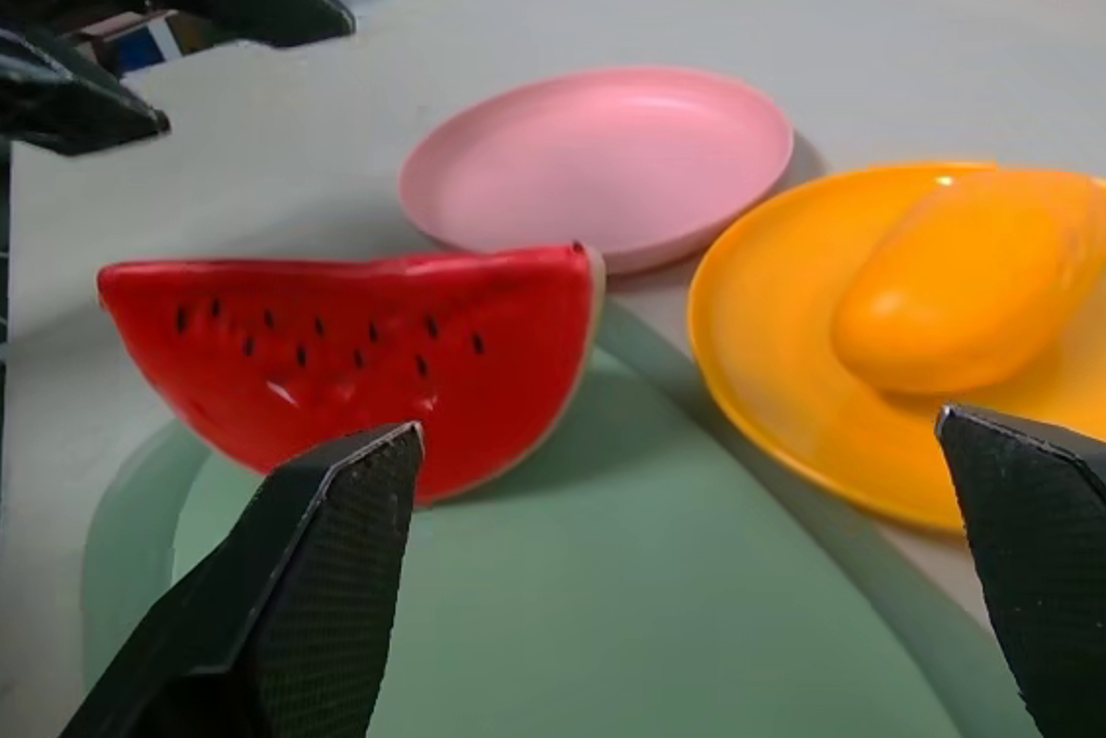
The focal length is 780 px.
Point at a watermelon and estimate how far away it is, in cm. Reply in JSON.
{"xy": [278, 357], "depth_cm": 20.7}
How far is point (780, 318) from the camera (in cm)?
28.4
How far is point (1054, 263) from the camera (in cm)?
22.1
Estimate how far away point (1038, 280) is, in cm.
21.9
